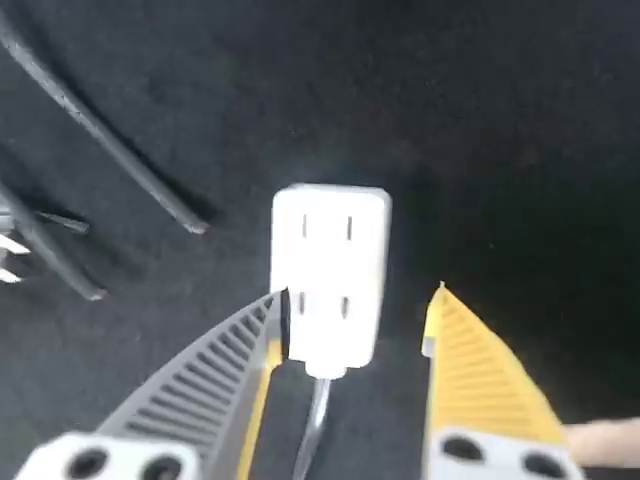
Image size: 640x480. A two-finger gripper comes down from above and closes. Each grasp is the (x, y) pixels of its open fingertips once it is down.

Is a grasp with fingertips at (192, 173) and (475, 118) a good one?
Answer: No

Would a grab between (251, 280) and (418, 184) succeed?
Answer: Yes

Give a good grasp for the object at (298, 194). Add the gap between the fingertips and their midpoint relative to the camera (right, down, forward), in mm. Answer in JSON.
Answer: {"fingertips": [[245, 268], [424, 288]], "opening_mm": 54, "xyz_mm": [6, 13, 136]}

